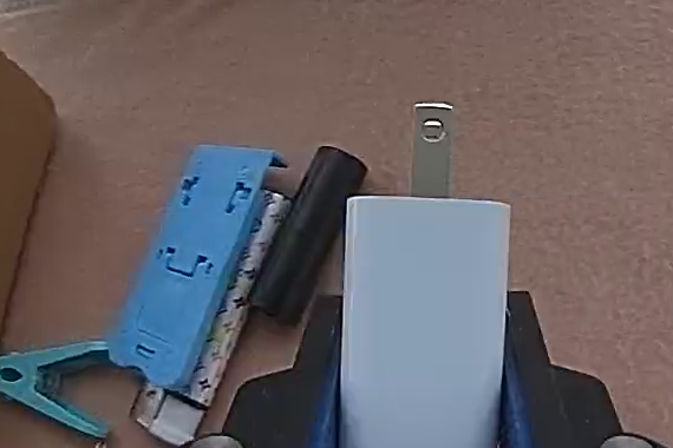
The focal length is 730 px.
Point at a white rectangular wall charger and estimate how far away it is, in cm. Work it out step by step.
Location: (425, 354)
Edge pixels: (342, 311), (505, 316)
Size in pixels = √((505 − 342)² + (316 − 311)²) = 163 px
Actual size ≈ 2.2 cm
Distance = focal length × actual size / size in pixels = 730 × 2.2 / 163 = 9.9 cm
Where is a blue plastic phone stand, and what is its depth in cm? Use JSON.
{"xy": [195, 259], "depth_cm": 20.4}
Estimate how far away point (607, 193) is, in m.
0.20
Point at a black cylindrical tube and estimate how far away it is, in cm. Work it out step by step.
Location: (305, 248)
Edge pixels: (269, 318), (345, 152)
Size in pixels = √((345 − 269)² + (318 − 152)²) = 183 px
Actual size ≈ 5.2 cm
Distance = focal length × actual size / size in pixels = 730 × 5.2 / 183 = 20.7 cm
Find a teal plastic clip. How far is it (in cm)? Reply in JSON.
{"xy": [45, 383], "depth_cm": 20.4}
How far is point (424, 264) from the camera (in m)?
0.10
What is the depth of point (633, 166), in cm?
20.3
